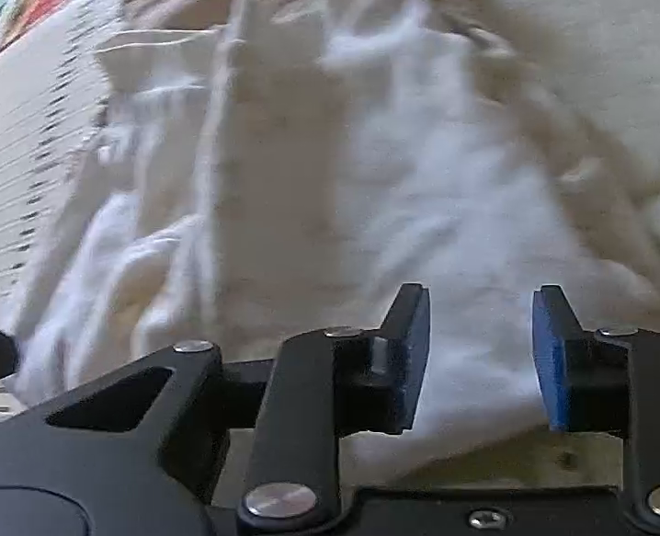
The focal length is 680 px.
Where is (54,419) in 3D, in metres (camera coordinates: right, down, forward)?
(-0.034, 0.019, 0.077)

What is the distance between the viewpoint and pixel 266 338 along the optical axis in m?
0.22

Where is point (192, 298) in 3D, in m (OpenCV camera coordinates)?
(-0.045, 0.011, 0.224)

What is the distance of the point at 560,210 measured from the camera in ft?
0.62

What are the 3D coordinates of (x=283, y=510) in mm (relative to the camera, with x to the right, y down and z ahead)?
(-5, 22, 60)

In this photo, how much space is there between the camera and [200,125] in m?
0.27

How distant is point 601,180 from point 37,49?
470 millimetres

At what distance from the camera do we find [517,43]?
0.25m

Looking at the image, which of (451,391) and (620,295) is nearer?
(620,295)

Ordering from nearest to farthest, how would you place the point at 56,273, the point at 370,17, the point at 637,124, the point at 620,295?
the point at 620,295 < the point at 637,124 < the point at 370,17 < the point at 56,273

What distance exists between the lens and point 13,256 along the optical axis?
1.353ft

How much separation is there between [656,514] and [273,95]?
0.717ft

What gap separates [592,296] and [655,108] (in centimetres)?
9.2

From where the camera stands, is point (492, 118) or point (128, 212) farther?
point (128, 212)

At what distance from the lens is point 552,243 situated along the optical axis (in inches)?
7.38

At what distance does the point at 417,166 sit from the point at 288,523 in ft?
0.59

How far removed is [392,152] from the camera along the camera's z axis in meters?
0.23

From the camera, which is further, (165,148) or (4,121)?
(4,121)

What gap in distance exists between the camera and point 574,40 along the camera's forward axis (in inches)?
9.46

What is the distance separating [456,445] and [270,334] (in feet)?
0.22

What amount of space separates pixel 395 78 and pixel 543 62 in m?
0.06

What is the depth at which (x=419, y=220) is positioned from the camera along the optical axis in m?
0.22

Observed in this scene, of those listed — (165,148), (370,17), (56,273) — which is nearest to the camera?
(370,17)
